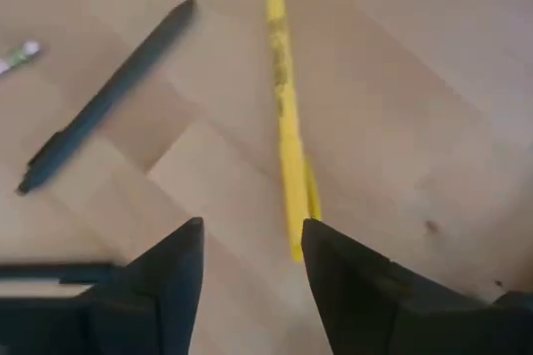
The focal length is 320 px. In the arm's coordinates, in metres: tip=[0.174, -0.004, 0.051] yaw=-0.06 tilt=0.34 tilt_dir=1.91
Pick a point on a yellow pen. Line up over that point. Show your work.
Yellow pen: pixel (288, 148)
Going straight down, the gripper lands at: (258, 207)
Gap right in the picture ~ 0.015 m
Gap up in the picture ~ 0.031 m
Picture right, in the arm's axes = (cos(yaw), sin(yaw)) = (cos(-0.06), sin(-0.06)) = (0.998, -0.060)
Picture up, in the arm's axes = (-sin(yaw), cos(yaw)) = (0.060, 0.998)
Move = gap right * picture right + gap up * picture up = 0.015 * (0.998, -0.060) + 0.031 * (0.060, 0.998) = (0.017, 0.030) m
New position = tip + move = (0.174, -0.004) + (0.017, 0.030) = (0.191, 0.026) m
Length of the move = sqrt(0.017**2 + 0.030**2) = 0.034 m
Lined up before moving (within 0.02 m)? 0.034 >= 0.02, so no
